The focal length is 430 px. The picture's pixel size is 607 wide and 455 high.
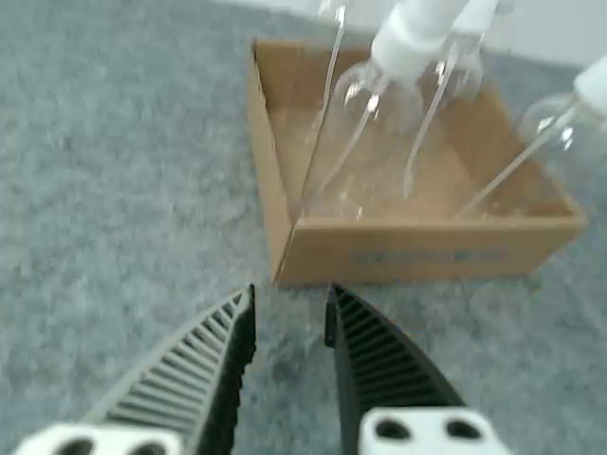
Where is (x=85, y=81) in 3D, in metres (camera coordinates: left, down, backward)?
(0.174, -0.119, -0.343)

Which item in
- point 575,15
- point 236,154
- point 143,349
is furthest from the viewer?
point 575,15

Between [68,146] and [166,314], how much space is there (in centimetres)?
15.1

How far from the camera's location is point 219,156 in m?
0.309

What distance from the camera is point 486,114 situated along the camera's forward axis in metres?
0.325

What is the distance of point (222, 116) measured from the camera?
34.1 centimetres

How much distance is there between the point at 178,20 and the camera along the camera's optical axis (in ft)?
1.401

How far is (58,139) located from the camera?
29.6 cm

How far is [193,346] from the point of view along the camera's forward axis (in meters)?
0.104

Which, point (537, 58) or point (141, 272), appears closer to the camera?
point (141, 272)

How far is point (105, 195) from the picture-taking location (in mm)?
273

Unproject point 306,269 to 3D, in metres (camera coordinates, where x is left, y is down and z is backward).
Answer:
(-0.002, 0.020, -0.223)

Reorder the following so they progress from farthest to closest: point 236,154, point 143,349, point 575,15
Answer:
point 575,15, point 236,154, point 143,349

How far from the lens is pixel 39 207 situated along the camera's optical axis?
255mm

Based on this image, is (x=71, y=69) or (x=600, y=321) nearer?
(x=600, y=321)

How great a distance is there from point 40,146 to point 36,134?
14 mm

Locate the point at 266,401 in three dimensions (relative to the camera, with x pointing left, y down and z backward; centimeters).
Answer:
(1.7, 7.9, -19.9)

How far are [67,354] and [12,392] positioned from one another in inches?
1.09

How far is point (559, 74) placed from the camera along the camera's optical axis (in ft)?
1.656

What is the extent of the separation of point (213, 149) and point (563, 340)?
0.838 ft

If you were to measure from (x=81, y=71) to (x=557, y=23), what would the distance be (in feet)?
1.626

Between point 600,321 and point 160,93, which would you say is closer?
point 600,321

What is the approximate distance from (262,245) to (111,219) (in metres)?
0.094
